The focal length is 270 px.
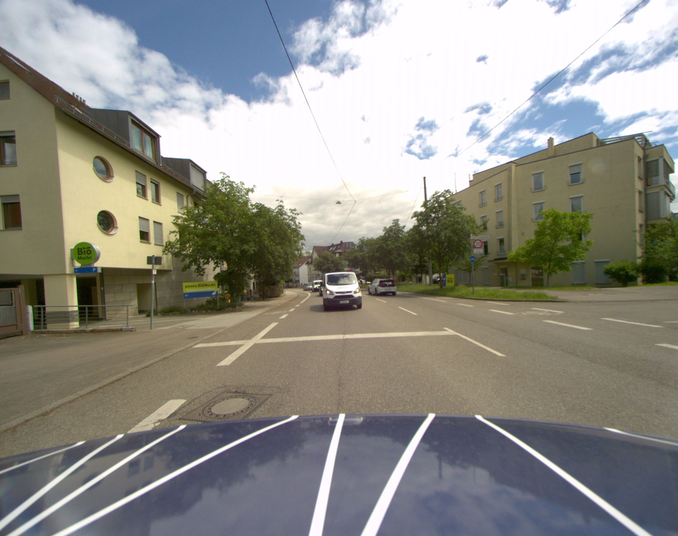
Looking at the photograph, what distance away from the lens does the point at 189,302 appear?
66.4 ft

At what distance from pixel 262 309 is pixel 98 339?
1015cm

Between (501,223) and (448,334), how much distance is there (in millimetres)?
26314

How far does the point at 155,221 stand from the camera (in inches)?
698

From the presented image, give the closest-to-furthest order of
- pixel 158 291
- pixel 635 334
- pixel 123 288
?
pixel 635 334 < pixel 123 288 < pixel 158 291

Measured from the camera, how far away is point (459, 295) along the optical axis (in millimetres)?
17819

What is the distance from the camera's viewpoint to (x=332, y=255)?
67.9 meters

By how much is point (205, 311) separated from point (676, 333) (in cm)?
2026

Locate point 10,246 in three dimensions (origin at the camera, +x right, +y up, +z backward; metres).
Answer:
(-14.26, 0.91, -11.80)

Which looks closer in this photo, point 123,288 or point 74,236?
point 74,236

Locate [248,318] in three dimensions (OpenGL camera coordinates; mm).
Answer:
(-4817, -2681, -14063)

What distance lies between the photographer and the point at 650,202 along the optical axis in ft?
78.6

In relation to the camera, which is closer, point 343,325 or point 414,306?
point 343,325

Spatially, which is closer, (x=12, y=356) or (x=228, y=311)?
(x=12, y=356)

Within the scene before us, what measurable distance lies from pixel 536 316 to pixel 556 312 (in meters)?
1.47

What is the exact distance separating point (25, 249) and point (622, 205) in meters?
39.2

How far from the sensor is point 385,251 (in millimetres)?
35700

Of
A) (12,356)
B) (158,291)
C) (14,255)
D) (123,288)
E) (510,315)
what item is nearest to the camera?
(12,356)

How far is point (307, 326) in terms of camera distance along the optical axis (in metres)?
9.78

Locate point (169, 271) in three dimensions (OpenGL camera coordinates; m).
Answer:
(-11.87, -0.27, -18.82)

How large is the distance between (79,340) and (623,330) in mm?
16896

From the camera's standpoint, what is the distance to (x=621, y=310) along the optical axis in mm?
9956

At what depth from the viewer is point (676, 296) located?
11.8 meters
